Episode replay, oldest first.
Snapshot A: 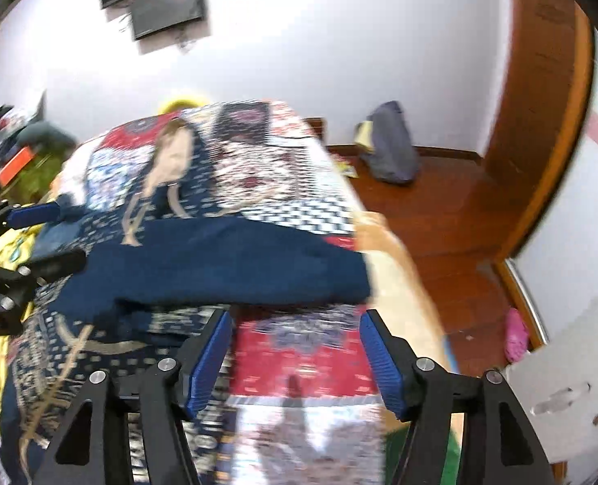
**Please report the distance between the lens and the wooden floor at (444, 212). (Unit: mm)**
1185 mm

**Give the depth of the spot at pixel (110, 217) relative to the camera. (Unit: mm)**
383 mm

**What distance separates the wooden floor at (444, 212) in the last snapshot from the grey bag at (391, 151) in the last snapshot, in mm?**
435 mm

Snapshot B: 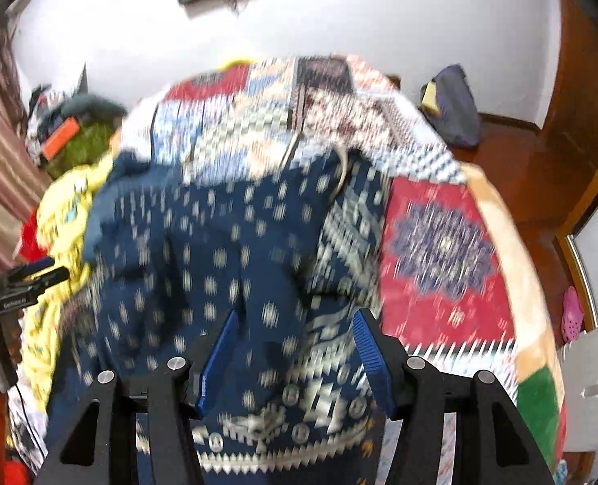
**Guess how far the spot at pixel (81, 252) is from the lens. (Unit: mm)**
374 mm

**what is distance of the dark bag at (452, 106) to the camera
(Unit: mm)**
988 mm

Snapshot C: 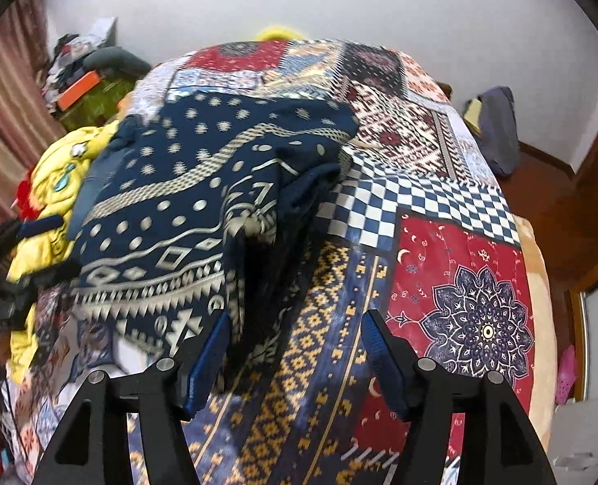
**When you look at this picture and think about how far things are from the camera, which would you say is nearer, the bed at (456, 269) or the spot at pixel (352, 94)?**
the bed at (456, 269)

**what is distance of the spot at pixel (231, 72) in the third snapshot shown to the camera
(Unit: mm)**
454 mm

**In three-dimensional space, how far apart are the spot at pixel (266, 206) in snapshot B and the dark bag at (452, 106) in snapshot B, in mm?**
1309 mm

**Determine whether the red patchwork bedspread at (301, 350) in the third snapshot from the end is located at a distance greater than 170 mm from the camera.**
yes

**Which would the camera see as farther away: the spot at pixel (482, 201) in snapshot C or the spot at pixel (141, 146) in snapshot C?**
the spot at pixel (482, 201) in snapshot C

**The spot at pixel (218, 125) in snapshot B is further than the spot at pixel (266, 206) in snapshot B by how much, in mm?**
216 mm

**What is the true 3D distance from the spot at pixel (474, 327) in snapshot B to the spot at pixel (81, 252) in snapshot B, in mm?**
631 mm

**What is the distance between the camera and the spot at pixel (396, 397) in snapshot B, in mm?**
61 mm

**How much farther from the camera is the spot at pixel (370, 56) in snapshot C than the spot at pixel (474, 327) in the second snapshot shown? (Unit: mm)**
256 mm

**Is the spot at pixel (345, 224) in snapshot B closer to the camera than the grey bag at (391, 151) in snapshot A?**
yes

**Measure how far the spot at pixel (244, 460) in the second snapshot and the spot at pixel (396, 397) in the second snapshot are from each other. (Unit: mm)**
123 mm

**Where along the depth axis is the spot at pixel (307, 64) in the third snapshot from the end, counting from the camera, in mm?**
1094 mm

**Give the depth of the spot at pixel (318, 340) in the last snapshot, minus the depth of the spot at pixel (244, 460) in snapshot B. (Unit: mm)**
56 mm

